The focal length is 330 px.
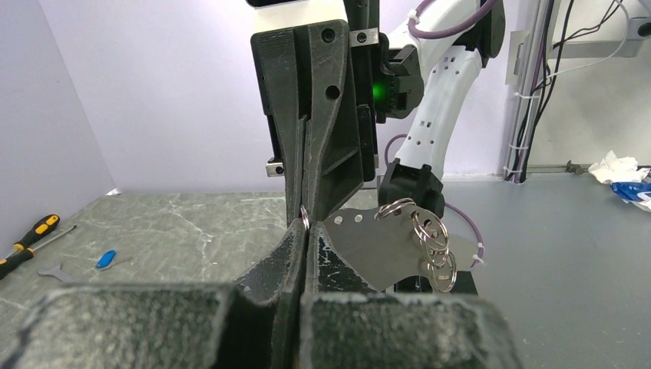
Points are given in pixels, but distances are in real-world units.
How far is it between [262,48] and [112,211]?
2.458 ft

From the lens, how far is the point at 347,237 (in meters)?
0.148

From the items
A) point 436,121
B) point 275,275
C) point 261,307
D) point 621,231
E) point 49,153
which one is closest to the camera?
point 261,307

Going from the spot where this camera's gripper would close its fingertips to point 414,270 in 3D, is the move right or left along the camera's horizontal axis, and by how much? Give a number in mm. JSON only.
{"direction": "right", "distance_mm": 47}

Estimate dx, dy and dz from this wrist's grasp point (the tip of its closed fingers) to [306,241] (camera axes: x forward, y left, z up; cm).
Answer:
(-3.6, 0.0, -0.1)

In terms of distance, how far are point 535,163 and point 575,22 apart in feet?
1.016

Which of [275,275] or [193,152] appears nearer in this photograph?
[275,275]

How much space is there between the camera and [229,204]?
75.0 cm

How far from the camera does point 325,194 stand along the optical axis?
0.179 m

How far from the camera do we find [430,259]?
151mm

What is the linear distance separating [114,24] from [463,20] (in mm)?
713

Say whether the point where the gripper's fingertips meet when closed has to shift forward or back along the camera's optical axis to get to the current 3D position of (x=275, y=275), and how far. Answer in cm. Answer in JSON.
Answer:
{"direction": "back", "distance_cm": 6.5}

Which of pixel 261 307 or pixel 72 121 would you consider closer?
pixel 261 307

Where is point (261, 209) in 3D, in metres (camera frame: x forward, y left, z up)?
(0.714, 0.136, -0.049)

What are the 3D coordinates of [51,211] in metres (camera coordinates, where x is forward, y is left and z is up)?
(0.720, 0.600, -0.054)

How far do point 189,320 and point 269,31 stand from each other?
0.618ft

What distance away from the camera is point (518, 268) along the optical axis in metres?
0.486

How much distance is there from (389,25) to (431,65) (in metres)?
0.318

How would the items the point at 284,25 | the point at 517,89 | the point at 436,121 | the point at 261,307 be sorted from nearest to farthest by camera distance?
1. the point at 261,307
2. the point at 284,25
3. the point at 436,121
4. the point at 517,89

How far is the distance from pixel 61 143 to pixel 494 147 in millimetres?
983

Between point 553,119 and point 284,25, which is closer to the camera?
point 284,25

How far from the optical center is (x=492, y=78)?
2.229 ft

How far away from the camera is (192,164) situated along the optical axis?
844mm

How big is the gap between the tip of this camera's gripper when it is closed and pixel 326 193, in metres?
0.033

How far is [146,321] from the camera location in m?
0.032

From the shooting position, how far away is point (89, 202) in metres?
0.816

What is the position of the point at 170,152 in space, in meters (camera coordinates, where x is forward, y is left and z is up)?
(0.838, 0.390, 0.086)
